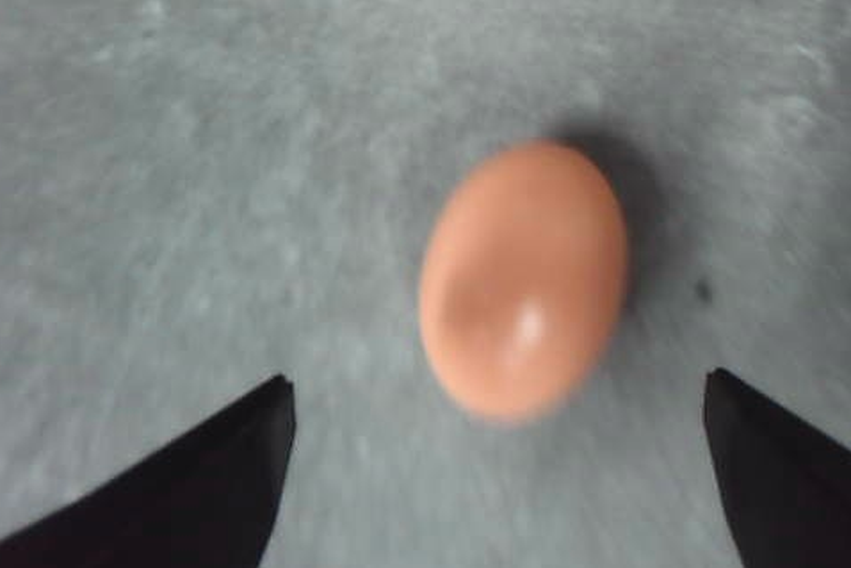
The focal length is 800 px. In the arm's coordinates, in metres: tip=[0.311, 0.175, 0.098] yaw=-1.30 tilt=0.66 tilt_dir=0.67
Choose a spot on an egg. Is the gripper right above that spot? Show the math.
Egg: at (522, 289)
Where the gripper would land: (560, 399)
Offset right in the image: about -0.006 m
Offset up in the image: about 0.022 m
Image right, in the arm's axes = (cos(yaw), sin(yaw)) = (cos(-1.30), sin(-1.30)) = (0.267, -0.964)
Image up, in the arm's axes = (-sin(yaw), cos(yaw)) = (0.964, 0.267)
Move = offset right * image right + offset up * image up = -0.006 * (0.267, -0.964) + 0.022 * (0.964, 0.267) = (0.020, 0.012) m
Goal = tip + move = (0.311, 0.175) + (0.020, 0.012) = (0.331, 0.187) m
Length of the move = sqrt(0.020^2 + 0.012^2) = 0.023 m
Lined up (within 0.02 m)? 0.023 >= 0.02, so no
